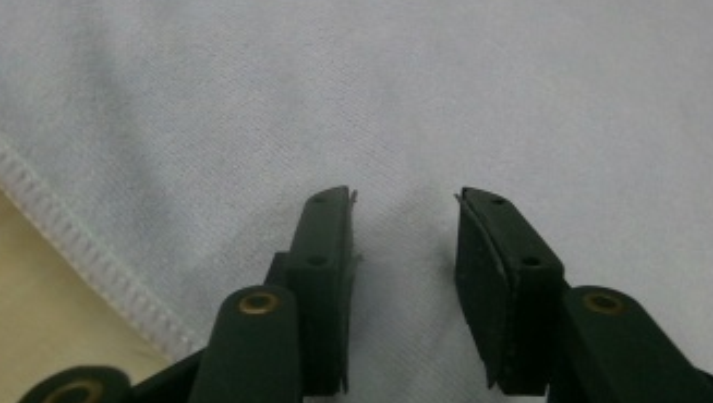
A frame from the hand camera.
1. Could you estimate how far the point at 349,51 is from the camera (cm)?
It's about 16.5 cm away.
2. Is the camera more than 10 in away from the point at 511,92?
no
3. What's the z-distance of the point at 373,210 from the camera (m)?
It's roughly 0.135 m from the lens.
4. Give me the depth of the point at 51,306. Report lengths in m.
The point at 51,306 sits about 0.108 m away.
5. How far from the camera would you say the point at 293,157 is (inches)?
Its depth is about 5.3 in.
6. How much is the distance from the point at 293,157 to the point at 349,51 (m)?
Approximately 0.052 m.
